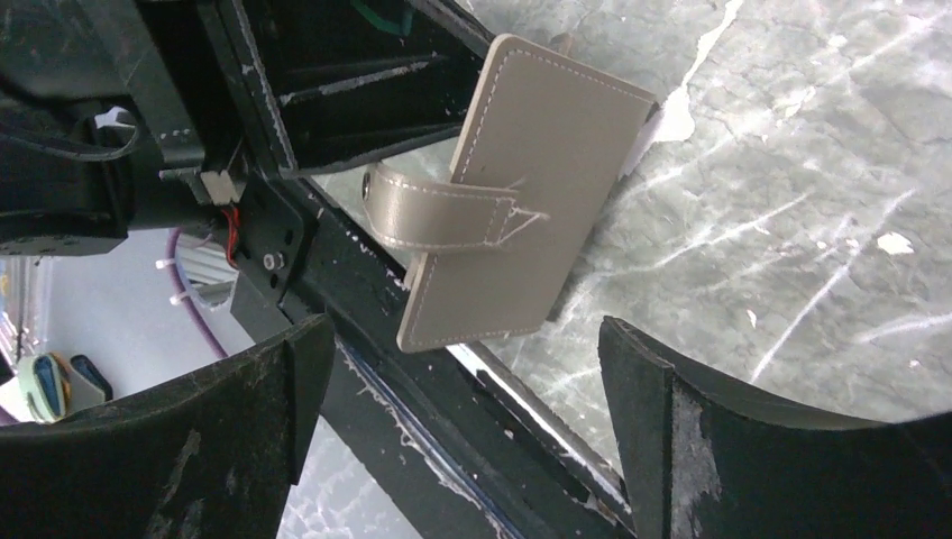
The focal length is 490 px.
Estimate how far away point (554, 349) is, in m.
0.22
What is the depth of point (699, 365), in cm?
10.0
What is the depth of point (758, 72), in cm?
16.1
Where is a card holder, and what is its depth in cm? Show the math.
Position in the image: (494, 225)
Edge pixels: (402, 348), (556, 54)
Apparent size = √((556 - 402)² + (348 - 54)²) = 332 px
Actual size ≈ 10.8 cm
Depth = focal length × actual size / apparent size = 490 × 10.8 / 332 = 15.9 cm
